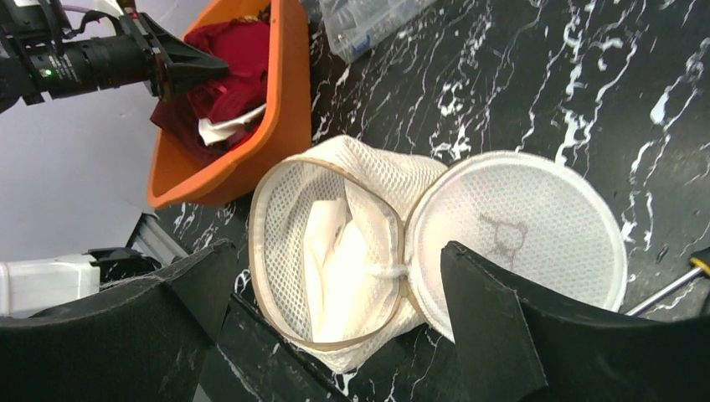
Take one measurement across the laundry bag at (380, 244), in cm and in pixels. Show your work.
Real size ~ 29.2 cm
Opposite edges: (251, 274), (597, 195)
Size in the image = sqrt((597 - 251)**2 + (274 - 195)**2) = 355 px
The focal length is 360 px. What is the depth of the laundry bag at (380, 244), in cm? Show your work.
Depth = focal length * real size / size in the image = 360 * 29.2 / 355 = 29.6 cm
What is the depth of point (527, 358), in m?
0.075
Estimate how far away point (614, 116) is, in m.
0.295
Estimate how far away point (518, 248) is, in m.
0.279
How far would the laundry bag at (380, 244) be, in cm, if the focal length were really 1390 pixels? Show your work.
Depth = focal length * real size / size in the image = 1390 * 29.2 / 355 = 114.3 cm
